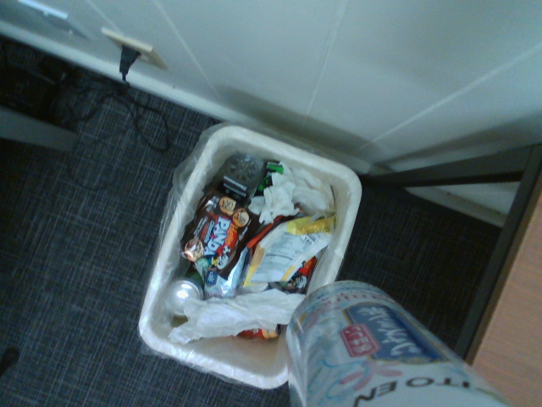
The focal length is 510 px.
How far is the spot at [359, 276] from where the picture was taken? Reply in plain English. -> Somewhere near 1.22 m.
